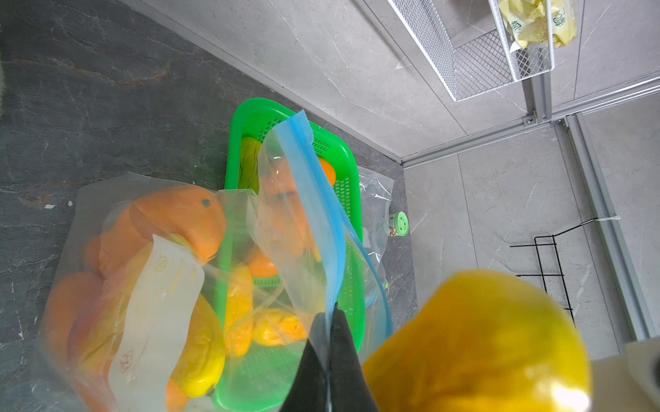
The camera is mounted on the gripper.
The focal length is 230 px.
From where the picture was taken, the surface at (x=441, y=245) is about 0.831 metres away.
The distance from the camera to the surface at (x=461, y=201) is 0.808 metres.
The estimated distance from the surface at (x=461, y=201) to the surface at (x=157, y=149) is 0.856 metres.
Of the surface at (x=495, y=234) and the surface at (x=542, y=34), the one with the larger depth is the surface at (x=495, y=234).
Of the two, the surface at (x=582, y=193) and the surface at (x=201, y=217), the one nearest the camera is the surface at (x=201, y=217).
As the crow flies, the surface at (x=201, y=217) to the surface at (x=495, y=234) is 0.817 metres.
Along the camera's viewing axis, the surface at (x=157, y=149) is 0.315 metres out.
